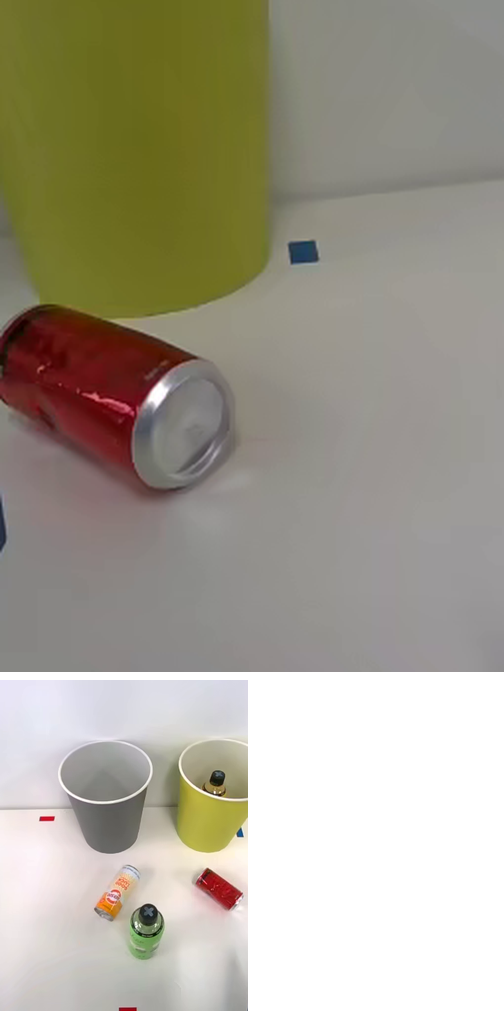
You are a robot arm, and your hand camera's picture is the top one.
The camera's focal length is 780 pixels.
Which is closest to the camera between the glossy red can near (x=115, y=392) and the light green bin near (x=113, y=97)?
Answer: The glossy red can is the nearer one.
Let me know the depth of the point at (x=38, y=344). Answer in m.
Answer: I'd estimate 0.334 meters.
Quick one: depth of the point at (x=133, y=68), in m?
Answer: The camera is 0.381 meters from the point at (x=133, y=68).
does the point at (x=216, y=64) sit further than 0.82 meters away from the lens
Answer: No
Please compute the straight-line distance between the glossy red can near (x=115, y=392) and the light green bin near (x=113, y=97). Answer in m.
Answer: Best guess: 0.167 meters.
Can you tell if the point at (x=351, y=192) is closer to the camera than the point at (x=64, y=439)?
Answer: No
